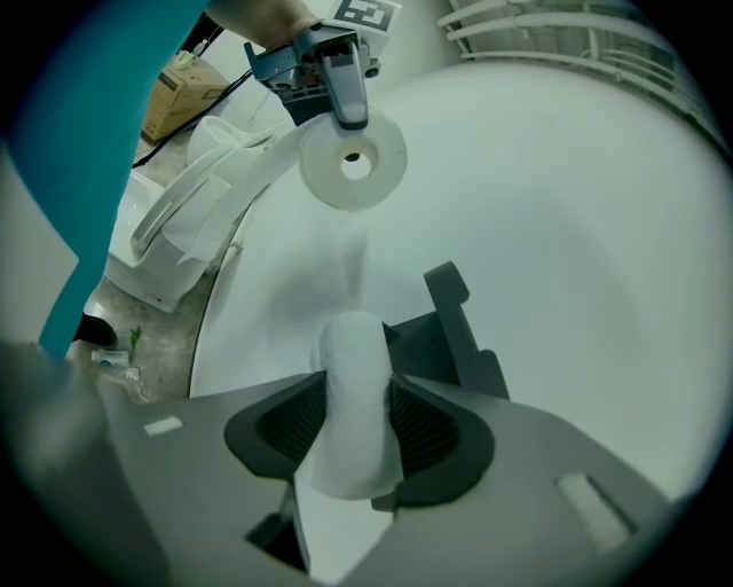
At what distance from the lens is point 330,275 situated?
0.297 metres

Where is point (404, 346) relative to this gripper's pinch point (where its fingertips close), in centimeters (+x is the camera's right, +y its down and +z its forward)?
(5.0, 0.9, 7.1)

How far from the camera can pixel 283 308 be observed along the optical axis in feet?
1.104

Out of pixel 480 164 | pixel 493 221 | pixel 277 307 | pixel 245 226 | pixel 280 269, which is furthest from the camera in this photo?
pixel 245 226

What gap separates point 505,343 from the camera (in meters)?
0.132

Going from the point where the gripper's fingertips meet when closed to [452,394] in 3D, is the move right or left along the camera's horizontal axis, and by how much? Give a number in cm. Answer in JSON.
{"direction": "right", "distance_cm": 4.8}

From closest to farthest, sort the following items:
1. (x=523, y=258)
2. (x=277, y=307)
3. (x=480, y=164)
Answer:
(x=523, y=258)
(x=480, y=164)
(x=277, y=307)

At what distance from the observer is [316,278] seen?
31.5cm

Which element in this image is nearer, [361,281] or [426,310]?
[426,310]

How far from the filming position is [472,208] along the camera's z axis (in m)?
0.206

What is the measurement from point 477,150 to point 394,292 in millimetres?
323

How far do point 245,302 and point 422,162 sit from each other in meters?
0.585

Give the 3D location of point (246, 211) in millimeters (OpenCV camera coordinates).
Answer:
(-936, -620, 1150)

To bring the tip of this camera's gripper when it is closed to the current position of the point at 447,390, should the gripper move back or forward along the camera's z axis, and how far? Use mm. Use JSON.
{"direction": "back", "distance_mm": 34}

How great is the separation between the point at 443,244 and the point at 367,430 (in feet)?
0.699

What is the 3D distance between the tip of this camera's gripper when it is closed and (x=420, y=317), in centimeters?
11.0

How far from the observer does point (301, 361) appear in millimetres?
253

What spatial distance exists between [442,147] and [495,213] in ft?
0.769

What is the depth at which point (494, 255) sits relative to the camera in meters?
0.169

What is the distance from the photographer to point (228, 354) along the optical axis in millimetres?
403

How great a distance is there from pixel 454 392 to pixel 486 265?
0.158 meters

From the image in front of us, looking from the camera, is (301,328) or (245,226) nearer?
(301,328)

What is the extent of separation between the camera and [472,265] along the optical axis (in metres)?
0.179

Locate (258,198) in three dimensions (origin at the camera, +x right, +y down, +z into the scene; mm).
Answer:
(-824, -703, 1126)

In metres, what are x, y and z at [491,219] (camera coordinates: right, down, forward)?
(0.165, -0.090, 0.185)
